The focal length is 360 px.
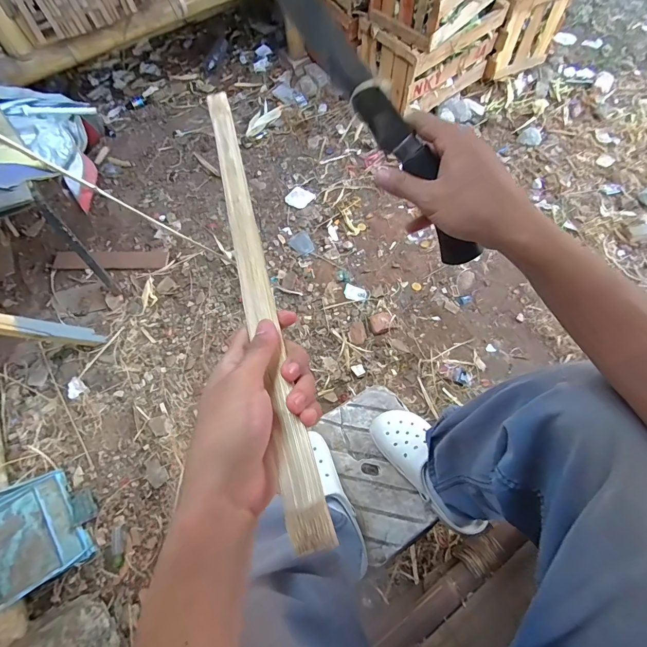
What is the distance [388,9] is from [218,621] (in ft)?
6.431

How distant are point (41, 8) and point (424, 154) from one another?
1.839m

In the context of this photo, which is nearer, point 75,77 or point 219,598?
point 219,598

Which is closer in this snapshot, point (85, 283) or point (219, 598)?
point (219, 598)

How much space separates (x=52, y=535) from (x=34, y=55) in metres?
1.771

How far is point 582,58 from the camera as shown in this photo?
1875 millimetres

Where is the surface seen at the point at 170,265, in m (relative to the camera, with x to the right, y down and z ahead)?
(-0.634, -0.240, 1.485)

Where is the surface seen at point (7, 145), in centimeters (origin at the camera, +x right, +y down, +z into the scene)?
(-97.4, -54.9, 110.4)

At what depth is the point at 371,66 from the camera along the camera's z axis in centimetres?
168.4

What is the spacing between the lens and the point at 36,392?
1.252m

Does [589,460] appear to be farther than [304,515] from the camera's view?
Yes

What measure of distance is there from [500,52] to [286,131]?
1091mm

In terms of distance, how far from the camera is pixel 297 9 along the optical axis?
1843 millimetres

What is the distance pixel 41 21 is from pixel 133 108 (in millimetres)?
582

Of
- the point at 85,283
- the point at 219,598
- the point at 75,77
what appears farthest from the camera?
the point at 75,77

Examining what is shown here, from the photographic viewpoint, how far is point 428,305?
136.2 centimetres

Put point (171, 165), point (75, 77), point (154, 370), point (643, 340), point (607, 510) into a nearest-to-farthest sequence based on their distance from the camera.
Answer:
point (643, 340)
point (607, 510)
point (154, 370)
point (171, 165)
point (75, 77)

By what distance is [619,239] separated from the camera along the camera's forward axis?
1402 millimetres

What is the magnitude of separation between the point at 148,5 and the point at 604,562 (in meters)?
2.146

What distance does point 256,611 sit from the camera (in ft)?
0.795

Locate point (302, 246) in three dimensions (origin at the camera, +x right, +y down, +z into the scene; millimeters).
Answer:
(-88, -326, 1511)

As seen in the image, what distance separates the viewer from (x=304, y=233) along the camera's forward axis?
1544 millimetres

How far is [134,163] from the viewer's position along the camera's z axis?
5.800 ft
